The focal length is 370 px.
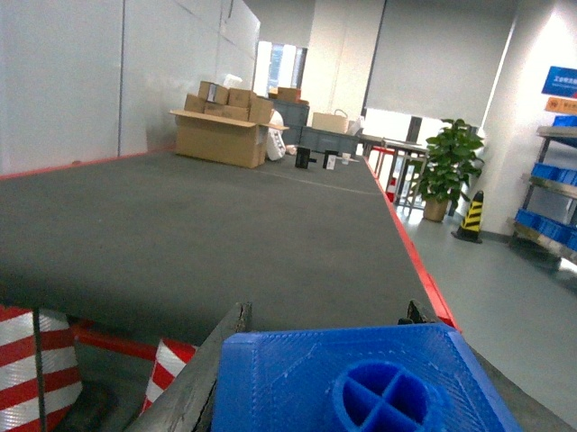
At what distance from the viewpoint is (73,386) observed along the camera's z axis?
1161 millimetres

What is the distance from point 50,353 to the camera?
3.404 feet

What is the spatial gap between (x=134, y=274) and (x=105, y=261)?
0.08 m

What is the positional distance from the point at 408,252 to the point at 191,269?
2.138ft

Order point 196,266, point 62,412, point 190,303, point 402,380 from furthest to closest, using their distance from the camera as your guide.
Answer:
1. point 62,412
2. point 196,266
3. point 190,303
4. point 402,380

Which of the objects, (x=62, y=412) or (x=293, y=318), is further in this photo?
(x=62, y=412)

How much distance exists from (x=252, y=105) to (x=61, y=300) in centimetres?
152.9

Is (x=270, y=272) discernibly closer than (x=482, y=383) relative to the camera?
No

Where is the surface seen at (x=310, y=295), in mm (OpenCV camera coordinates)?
(27, 143, 730)

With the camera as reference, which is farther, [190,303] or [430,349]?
[190,303]

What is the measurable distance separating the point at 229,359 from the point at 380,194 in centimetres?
192.0

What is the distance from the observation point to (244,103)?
1988 mm

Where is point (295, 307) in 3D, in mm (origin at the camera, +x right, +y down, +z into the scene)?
(-4, 156, 680)

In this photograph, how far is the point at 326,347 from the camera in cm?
6.9

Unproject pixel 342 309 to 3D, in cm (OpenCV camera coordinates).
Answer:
(8.6, 16.4, 69.9)

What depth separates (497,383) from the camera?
2.52 inches

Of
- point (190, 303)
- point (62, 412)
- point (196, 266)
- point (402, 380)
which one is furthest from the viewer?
point (62, 412)

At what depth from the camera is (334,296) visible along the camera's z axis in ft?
2.43

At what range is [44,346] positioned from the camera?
3.314 ft

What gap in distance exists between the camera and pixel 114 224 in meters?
0.91

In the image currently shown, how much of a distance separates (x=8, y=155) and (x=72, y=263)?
0.74 m

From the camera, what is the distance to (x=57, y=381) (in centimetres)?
107.8
